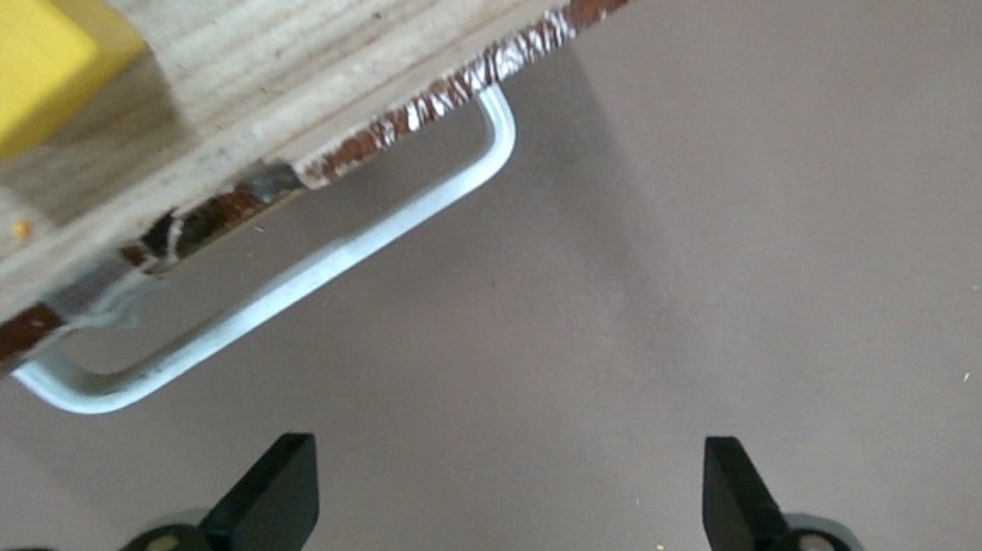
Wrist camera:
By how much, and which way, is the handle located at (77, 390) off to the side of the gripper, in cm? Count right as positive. -12.8
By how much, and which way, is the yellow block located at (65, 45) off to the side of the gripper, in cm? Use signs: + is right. -10.5
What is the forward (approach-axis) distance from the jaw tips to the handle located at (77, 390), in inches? 1.1
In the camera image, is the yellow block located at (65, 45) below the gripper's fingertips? no
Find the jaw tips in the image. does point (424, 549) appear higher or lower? lower
